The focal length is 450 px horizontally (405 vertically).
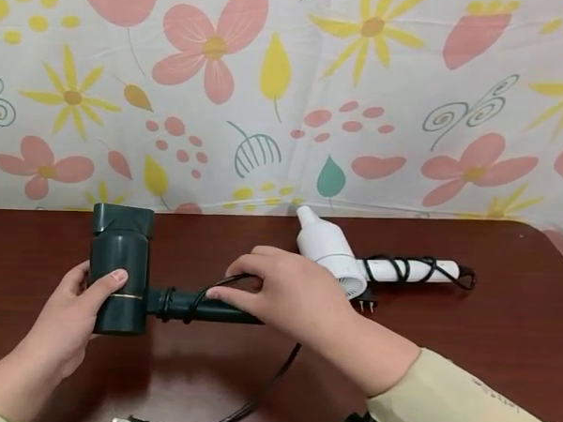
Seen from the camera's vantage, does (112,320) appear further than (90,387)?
No

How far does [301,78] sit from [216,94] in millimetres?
105

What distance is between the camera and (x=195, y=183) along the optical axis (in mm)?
708

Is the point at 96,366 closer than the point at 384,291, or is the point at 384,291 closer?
the point at 96,366

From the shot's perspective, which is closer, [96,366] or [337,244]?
[96,366]

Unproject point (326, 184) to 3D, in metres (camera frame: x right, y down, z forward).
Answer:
(0.066, -0.044, 0.748)

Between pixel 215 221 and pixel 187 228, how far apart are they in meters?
0.057

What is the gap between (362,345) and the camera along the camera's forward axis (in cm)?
38.1

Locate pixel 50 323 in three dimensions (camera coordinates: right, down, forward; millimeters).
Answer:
(-206, 113, 362)

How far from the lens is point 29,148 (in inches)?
24.05

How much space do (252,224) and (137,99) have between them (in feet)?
1.068

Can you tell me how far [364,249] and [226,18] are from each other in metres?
0.474

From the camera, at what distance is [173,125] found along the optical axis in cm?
62.4

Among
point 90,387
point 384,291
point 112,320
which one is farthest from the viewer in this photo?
point 384,291

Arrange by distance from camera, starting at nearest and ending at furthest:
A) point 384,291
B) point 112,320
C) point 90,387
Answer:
1. point 112,320
2. point 90,387
3. point 384,291

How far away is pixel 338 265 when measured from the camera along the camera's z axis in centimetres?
61.4

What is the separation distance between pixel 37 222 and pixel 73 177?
0.759 ft

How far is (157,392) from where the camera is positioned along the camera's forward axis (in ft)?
1.619

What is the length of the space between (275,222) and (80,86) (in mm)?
402

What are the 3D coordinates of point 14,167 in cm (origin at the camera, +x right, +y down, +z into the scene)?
(-41.2, -8.2, 63.2)

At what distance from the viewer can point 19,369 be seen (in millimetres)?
333

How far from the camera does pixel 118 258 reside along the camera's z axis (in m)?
0.436

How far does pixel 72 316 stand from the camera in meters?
0.372
